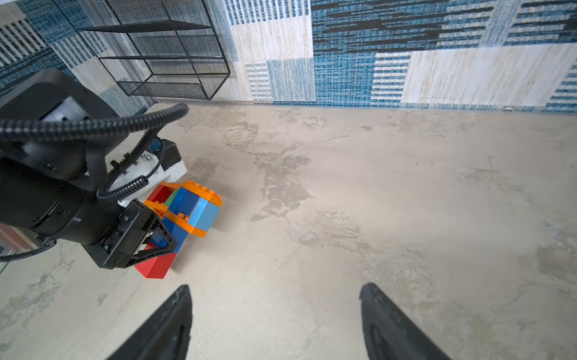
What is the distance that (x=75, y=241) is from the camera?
0.22 metres

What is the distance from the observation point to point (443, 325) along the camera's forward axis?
265 mm

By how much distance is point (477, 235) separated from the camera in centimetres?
32.2

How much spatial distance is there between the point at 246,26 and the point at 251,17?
2.7 cm

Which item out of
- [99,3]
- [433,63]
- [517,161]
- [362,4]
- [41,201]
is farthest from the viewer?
[99,3]

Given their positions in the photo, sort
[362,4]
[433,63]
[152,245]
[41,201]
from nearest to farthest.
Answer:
[41,201] → [152,245] → [362,4] → [433,63]

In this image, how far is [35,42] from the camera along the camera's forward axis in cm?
51.1

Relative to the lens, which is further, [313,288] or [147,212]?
[313,288]

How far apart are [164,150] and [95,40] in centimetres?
65.8

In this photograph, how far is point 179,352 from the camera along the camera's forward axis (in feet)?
0.27

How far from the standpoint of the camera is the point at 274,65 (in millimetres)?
579

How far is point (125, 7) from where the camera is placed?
57.2 cm

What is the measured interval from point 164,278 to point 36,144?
10.19 inches

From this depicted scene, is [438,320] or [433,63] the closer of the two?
[438,320]

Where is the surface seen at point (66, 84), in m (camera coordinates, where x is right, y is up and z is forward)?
(-0.176, 0.071, 0.162)

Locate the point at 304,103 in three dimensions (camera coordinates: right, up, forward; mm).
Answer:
(45, 205, 623)

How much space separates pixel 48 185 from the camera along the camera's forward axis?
0.18 metres

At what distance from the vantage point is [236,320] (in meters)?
0.30

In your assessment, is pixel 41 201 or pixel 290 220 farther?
pixel 290 220

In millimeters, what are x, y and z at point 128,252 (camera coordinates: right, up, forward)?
(-182, -77, 240)

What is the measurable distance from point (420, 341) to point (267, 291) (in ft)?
0.91

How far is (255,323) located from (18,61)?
788mm

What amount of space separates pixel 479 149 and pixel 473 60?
17.1cm
